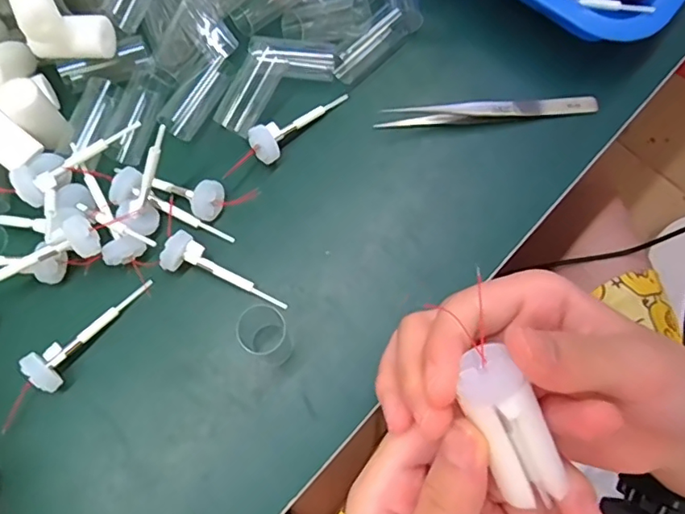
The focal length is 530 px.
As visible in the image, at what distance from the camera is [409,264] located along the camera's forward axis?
0.28m

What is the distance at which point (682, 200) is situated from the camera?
1.15m

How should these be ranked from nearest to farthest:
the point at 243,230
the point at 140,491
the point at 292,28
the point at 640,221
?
the point at 140,491 → the point at 243,230 → the point at 292,28 → the point at 640,221

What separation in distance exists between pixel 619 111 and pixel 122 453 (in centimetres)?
32.8

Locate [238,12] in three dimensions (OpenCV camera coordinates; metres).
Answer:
(-0.063, -0.147, 0.322)

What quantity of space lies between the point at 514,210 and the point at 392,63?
0.382 feet

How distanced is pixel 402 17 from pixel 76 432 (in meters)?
0.29

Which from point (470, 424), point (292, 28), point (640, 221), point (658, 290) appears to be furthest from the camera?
point (640, 221)

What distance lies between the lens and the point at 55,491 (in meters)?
0.25

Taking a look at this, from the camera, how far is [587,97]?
0.31m

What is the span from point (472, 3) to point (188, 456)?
1.005ft

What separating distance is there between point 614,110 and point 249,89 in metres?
0.21

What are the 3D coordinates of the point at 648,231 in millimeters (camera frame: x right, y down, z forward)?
(704, -58, 1230)

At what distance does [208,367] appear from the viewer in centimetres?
26.6

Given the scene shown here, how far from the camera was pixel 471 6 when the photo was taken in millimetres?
334

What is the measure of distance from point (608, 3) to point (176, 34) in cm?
24.6

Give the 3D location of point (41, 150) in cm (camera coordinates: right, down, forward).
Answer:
(-15.8, -5.6, 28.0)

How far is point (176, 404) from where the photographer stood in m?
0.26

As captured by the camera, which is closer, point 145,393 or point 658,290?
point 145,393

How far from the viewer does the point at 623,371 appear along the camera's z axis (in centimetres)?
16.5

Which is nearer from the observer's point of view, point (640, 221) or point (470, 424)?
point (470, 424)

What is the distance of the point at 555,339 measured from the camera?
0.15m

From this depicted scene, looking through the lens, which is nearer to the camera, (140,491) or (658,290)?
(140,491)
